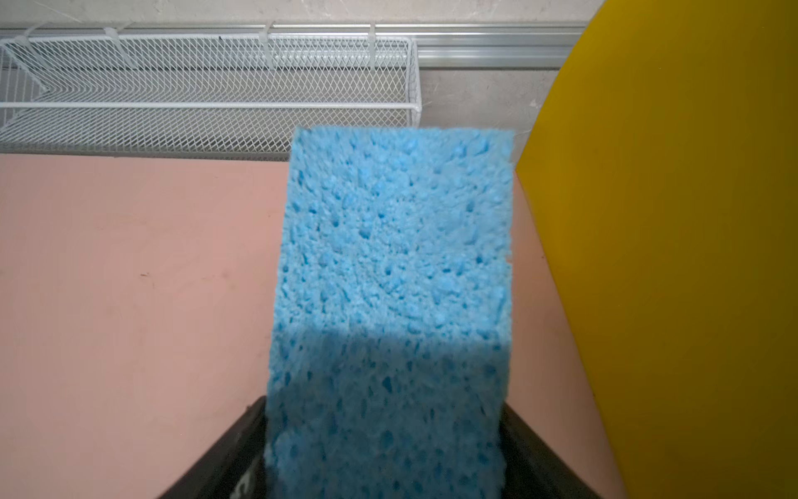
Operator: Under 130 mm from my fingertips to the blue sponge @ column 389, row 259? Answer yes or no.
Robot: Yes.
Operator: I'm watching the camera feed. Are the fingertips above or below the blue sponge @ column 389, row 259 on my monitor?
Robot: Below.
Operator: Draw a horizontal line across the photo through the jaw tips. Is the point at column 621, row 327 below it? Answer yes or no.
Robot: No.
